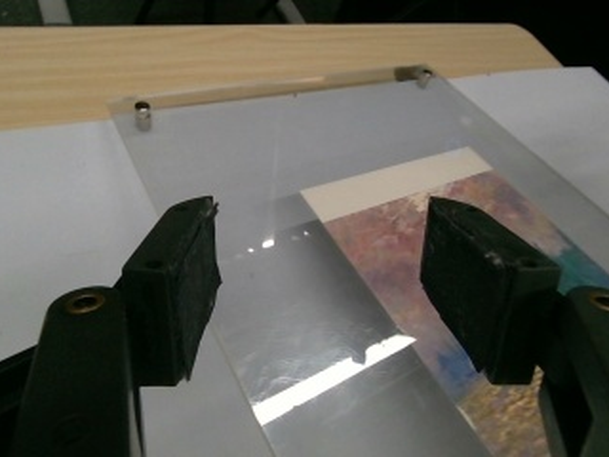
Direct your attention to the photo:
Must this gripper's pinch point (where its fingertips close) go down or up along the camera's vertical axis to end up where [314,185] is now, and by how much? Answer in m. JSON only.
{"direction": "up", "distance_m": 0.027}

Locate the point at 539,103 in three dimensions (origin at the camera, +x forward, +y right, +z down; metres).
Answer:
(0.384, 0.216, -0.115)

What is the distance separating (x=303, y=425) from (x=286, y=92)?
0.209 metres

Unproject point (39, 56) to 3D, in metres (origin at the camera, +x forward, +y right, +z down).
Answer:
(0.250, -0.165, -0.107)

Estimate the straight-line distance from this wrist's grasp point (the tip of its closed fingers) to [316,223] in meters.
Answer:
0.117

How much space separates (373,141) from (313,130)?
0.044 m

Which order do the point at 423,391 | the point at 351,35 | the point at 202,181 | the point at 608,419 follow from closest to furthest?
the point at 608,419, the point at 423,391, the point at 202,181, the point at 351,35

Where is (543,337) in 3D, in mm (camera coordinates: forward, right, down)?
(76, 44, 20)

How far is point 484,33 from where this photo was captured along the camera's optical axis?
1.558 ft

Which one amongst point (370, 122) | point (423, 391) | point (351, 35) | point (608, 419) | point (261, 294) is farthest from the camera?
point (351, 35)

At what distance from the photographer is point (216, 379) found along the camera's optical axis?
6.72 inches

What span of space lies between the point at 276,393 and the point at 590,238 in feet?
0.640

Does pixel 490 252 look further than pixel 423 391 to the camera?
No

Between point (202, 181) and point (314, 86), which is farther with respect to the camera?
point (314, 86)

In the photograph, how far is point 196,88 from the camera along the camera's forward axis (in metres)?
0.273

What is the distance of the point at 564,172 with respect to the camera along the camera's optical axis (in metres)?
0.339

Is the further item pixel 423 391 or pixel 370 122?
pixel 370 122

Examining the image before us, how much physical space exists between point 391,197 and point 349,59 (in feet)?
0.606

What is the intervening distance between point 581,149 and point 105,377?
423 mm

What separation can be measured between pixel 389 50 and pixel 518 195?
20.9 cm

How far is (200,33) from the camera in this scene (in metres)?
0.312

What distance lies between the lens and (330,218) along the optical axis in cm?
21.9

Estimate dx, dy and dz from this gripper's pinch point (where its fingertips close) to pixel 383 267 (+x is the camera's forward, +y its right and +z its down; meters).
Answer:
(0.090, 0.031, 0.017)

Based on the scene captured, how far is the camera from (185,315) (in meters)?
0.077

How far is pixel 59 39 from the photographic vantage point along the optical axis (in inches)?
10.37

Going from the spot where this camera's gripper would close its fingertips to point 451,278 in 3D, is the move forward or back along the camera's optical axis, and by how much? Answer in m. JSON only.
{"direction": "back", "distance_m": 0.021}

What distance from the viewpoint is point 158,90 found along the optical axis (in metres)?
0.266
